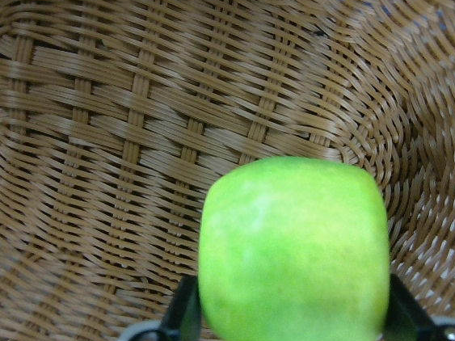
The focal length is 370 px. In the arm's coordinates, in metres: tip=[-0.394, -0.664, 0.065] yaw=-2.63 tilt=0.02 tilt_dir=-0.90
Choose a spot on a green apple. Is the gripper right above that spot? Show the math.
Green apple: pixel (293, 273)
Where the gripper would land: (288, 293)
Gap right in the picture ~ 0.000 m
Gap up in the picture ~ 0.020 m
Picture right, in the arm's axes = (cos(yaw), sin(yaw)) = (cos(-2.63), sin(-2.63)) = (-0.872, -0.490)
Picture up, in the arm's axes = (-sin(yaw), cos(yaw)) = (0.490, -0.872)
Move = gap right * picture right + gap up * picture up = 0.000 * (-0.872, -0.490) + 0.020 * (0.490, -0.872) = (0.010, -0.017) m
New position = tip + move = (-0.394, -0.664) + (0.010, -0.017) = (-0.384, -0.681) m
Length of the move = sqrt(0.010**2 + (-0.017)**2) = 0.01972 m
Lined up (within 0.02 m)? 0.01972 < 0.02, so yes
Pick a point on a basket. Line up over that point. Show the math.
Basket: pixel (153, 77)
Where the gripper would land: (288, 293)
Gap right in the picture ~ -0.067 m
Gap up in the picture ~ 0.097 m
Picture right, in the arm's axes = (cos(yaw), sin(yaw)) = (cos(-2.63), sin(-2.63)) = (-0.872, -0.490)
Picture up, in the arm's axes = (-sin(yaw), cos(yaw)) = (0.490, -0.872)
Move = gap right * picture right + gap up * picture up = -0.067 * (-0.872, -0.490) + 0.097 * (0.490, -0.872) = (0.106, -0.052) m
New position = tip + move = (-0.394, -0.664) + (0.106, -0.052) = (-0.288, -0.716) m
Length of the move = sqrt(0.106**2 + (-0.052)**2) = 0.118 m
Lined up to begin with (within 0.02 m)? 0.118 >= 0.02, so no
